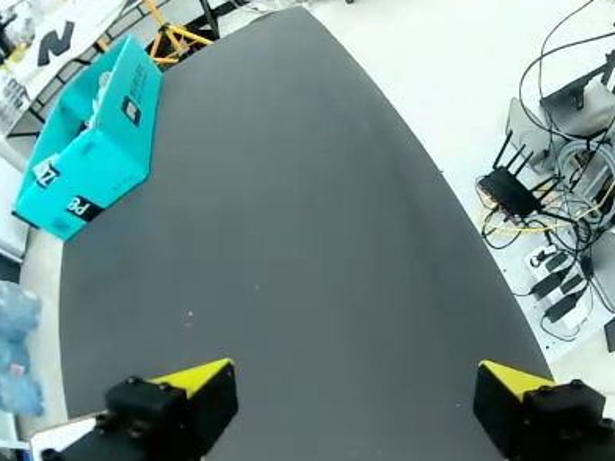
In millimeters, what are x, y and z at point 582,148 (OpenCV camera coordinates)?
(813, -270, 718)

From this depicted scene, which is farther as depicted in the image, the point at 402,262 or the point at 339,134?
the point at 339,134

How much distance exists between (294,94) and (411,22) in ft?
5.899

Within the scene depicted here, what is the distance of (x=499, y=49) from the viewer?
1.440 m

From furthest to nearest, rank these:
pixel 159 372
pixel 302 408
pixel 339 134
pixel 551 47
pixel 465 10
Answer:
pixel 465 10, pixel 551 47, pixel 339 134, pixel 159 372, pixel 302 408

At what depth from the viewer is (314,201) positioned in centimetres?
40.4

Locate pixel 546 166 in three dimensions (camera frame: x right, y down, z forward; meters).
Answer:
(0.784, -0.229, 0.878)

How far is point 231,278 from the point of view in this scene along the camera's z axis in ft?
1.302

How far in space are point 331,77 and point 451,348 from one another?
1.453 feet

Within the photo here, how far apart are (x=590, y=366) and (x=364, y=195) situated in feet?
3.296

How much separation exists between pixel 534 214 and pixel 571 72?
114.0 cm

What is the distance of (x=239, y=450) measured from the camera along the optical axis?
30.1cm

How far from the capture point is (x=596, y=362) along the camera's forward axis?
695 mm

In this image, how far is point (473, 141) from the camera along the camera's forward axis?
1236mm

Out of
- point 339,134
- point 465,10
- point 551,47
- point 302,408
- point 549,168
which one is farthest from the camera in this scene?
point 465,10

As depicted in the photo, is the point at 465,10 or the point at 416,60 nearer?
the point at 416,60

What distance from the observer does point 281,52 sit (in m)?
0.598

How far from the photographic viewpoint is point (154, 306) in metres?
0.422

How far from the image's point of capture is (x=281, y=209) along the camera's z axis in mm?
415

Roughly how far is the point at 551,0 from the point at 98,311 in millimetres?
3097

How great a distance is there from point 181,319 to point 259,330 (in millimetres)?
120

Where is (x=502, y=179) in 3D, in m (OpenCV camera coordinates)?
(0.645, -0.182, 0.960)
